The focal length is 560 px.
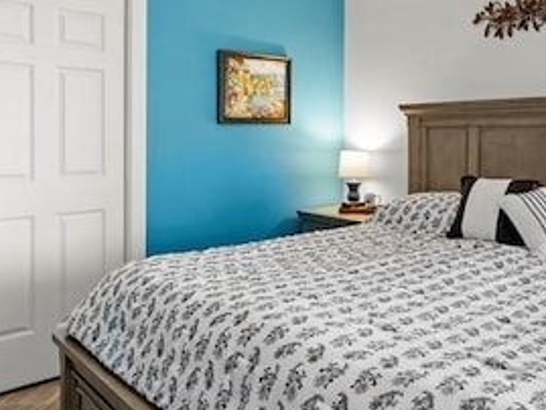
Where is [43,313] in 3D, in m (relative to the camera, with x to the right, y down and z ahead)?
(-1.13, 0.53, 3.12)

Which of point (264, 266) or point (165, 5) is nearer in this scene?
point (264, 266)

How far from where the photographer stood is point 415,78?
11.7 ft

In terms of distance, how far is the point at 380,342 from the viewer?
50.2 inches

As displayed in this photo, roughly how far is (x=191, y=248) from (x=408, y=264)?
1777mm

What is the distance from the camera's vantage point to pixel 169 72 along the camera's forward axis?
3309 mm

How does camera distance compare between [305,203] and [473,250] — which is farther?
[305,203]

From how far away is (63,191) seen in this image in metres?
3.09

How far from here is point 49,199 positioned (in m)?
3.05

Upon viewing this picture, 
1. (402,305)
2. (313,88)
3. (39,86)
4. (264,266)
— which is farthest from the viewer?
(313,88)

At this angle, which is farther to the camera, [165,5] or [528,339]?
[165,5]

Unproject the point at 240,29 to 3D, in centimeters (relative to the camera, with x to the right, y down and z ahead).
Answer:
(-19, -113, 355)

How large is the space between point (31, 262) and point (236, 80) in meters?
1.51

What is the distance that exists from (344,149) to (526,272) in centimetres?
240

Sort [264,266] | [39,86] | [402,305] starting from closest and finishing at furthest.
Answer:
[402,305] < [264,266] < [39,86]

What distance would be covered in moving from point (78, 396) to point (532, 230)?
5.98ft

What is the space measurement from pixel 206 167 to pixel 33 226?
3.21ft

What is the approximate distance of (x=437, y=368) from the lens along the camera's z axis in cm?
112

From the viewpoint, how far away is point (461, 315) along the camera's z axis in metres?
1.45

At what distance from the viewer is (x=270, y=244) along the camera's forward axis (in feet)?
8.12

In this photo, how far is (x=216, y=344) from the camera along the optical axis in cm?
150

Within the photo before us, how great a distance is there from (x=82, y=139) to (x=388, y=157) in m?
1.92

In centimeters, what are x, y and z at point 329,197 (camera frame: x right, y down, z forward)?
(44, -6, 411)
